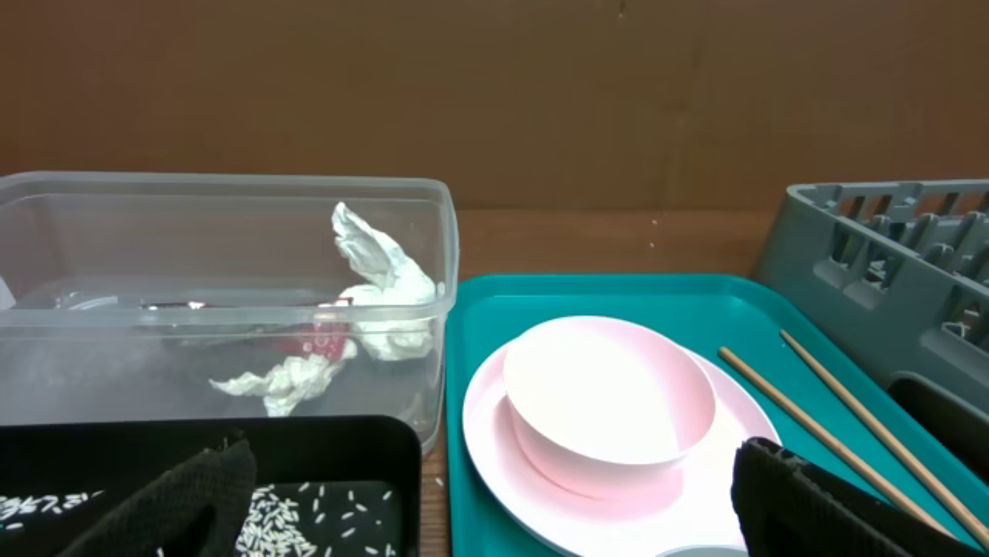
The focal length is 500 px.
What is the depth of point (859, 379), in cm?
36.2
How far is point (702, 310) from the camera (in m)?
0.449
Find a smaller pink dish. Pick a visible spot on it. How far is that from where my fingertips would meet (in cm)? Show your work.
Where the fingertips would meet: pixel (491, 458), depth ≈ 9.5 cm
Smaller pink dish: pixel (612, 404), depth ≈ 31.4 cm
Ahead = object depth - fingertip depth = 31.4 - 9.5 = 21.9 cm
Right of the fingertips ≈ 7.3 cm
Down from the fingertips ≈ 4.4 cm
Total distance = √(ahead² + right² + down²) = √(21.9² + 7.3² + 4.4²) = 23.5 cm
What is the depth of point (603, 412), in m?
0.312
